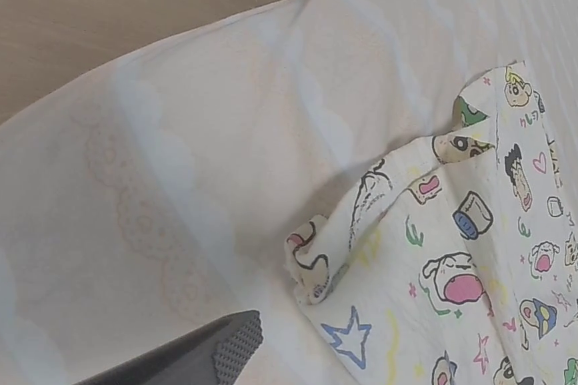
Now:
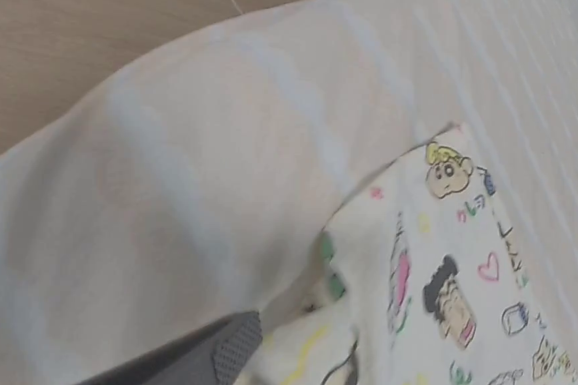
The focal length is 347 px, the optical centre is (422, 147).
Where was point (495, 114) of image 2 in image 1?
[540, 64]
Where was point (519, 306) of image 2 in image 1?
[557, 200]
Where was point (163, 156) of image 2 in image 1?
[378, 25]
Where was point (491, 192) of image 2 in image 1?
[541, 111]
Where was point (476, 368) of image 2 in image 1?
[532, 229]
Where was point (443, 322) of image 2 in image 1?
[514, 186]
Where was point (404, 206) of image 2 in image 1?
[495, 98]
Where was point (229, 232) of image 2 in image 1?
[414, 77]
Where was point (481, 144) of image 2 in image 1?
[532, 81]
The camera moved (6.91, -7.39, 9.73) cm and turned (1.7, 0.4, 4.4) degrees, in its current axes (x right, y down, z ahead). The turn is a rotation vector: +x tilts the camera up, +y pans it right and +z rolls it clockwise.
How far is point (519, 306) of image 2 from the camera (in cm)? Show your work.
In image 1: (557, 200)
Lens distortion: too large to triangulate
Estimated depth ≈ 26.7 cm
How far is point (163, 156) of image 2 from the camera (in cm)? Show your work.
In image 1: (378, 25)
Lens distortion: too large to triangulate
Estimated depth ≈ 12.0 cm
